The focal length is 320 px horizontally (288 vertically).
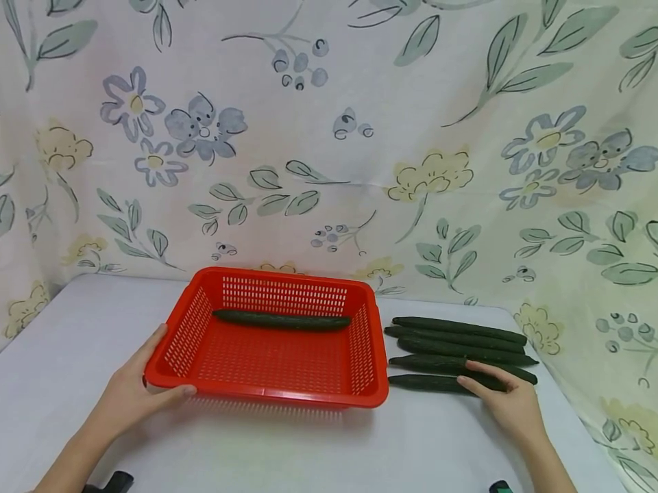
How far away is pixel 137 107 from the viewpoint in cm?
44.8

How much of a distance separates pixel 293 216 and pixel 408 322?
0.341 meters

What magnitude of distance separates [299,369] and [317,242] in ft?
0.867

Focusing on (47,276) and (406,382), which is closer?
(406,382)

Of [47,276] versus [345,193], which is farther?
[47,276]

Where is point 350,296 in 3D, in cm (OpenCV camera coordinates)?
(4.3, 10.9, 64.0)

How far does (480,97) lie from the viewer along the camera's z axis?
1.520 ft

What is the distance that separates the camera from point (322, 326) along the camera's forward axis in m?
0.635

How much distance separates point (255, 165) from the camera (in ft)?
1.675

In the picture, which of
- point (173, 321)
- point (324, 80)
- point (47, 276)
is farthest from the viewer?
point (47, 276)

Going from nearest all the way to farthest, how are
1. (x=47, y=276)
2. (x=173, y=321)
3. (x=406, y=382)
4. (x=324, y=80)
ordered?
1. (x=324, y=80)
2. (x=173, y=321)
3. (x=406, y=382)
4. (x=47, y=276)

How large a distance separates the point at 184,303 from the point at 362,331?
1.056ft

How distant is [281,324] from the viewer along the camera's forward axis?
623 millimetres

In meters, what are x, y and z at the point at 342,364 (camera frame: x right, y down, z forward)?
(0.024, 0.243, 0.596)

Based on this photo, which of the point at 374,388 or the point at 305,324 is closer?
the point at 374,388

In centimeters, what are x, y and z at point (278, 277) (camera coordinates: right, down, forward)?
(-10.2, 6.9, 63.5)

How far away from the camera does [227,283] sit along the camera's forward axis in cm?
63.2

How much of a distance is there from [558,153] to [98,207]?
79.6cm

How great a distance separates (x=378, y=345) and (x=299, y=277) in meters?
0.208

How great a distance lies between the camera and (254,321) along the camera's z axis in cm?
61.9

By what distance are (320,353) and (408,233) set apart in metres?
0.303

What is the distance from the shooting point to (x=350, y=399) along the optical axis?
451 millimetres

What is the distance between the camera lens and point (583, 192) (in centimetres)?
57.5
